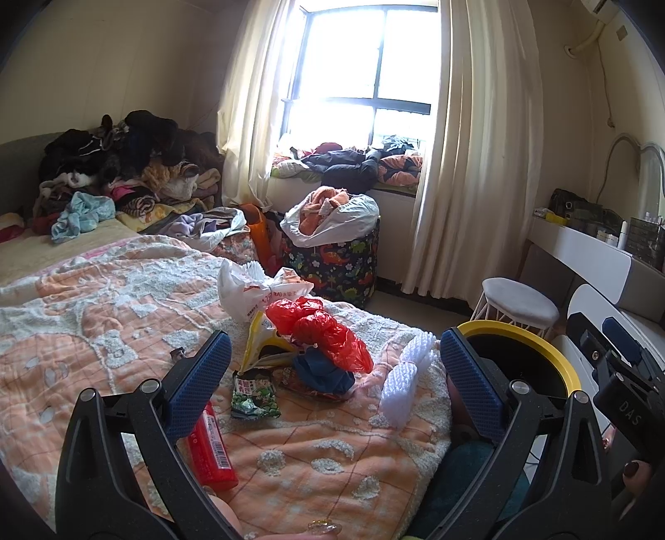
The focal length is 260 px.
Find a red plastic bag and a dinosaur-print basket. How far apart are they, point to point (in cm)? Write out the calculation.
Red plastic bag: pixel (301, 319), depth ≈ 29.4 cm
Dinosaur-print basket: pixel (340, 271), depth ≈ 124.2 cm
Offset across the image ≈ 8.4 cm
Depth offset = 124.2 - 29.4 = 94.8 cm
Total distance = √(offset across the image² + depth offset²) = √(8.4² + 94.8²) = 95.2 cm
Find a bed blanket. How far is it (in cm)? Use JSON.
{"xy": [352, 467], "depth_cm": 18.0}
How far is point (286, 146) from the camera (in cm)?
203.0
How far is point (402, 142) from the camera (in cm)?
151.9
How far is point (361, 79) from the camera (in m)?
1.931
